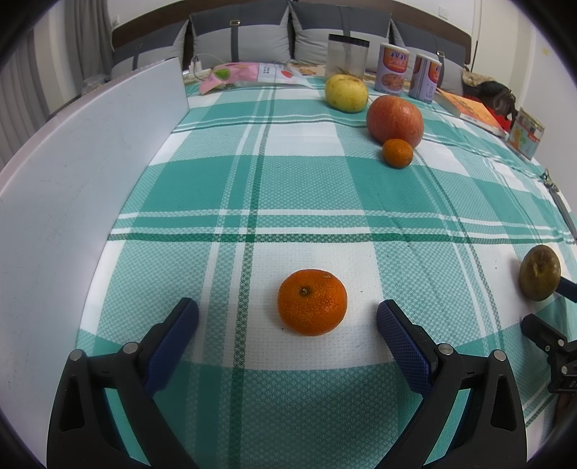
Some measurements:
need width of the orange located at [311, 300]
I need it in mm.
about 32 mm
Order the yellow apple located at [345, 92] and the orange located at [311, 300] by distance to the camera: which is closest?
the orange
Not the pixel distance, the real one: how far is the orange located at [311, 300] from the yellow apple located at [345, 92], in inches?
about 11.2 in
